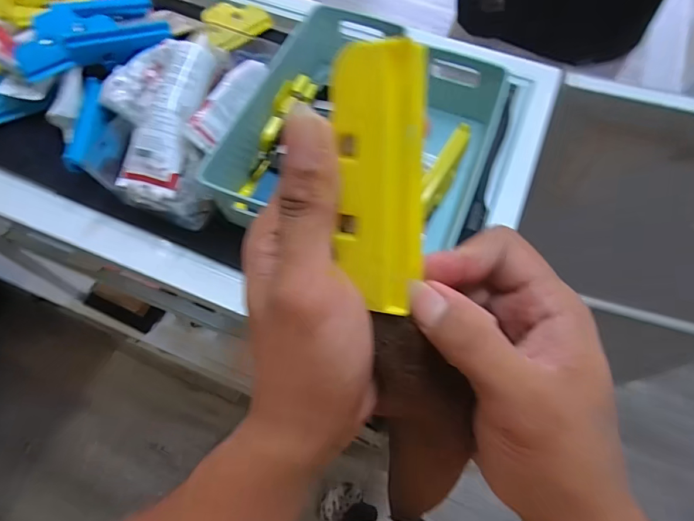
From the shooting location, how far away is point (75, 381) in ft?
4.811

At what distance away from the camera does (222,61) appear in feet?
1.326

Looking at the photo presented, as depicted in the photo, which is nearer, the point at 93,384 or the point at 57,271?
the point at 57,271

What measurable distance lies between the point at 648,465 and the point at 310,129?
1.636 meters

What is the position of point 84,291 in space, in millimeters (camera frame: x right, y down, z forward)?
(-681, 82, 1145)

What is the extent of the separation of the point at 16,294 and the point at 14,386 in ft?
0.970

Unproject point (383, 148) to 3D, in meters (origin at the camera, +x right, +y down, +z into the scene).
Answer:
(0.013, -0.040, 0.154)

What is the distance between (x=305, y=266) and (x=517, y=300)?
0.308 feet

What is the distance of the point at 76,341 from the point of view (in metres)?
1.443

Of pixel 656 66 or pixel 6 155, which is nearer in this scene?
pixel 6 155

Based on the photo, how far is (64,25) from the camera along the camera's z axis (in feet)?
1.380

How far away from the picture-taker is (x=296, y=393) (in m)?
0.168

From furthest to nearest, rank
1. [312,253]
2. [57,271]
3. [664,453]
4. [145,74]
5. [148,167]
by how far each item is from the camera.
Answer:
[664,453]
[57,271]
[145,74]
[148,167]
[312,253]

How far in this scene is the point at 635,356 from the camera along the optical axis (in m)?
1.224

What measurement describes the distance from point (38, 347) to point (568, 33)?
65.51 inches

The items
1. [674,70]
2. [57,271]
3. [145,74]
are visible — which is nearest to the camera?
[145,74]

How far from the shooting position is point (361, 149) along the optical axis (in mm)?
157

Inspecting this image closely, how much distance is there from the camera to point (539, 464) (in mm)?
151

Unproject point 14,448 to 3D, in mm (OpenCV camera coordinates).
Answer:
(-1037, 589, 1386)

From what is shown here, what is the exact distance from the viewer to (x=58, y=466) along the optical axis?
1.444 meters

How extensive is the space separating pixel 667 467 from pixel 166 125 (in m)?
1.658

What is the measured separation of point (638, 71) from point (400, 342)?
2.028m

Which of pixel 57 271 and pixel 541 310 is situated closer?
pixel 541 310
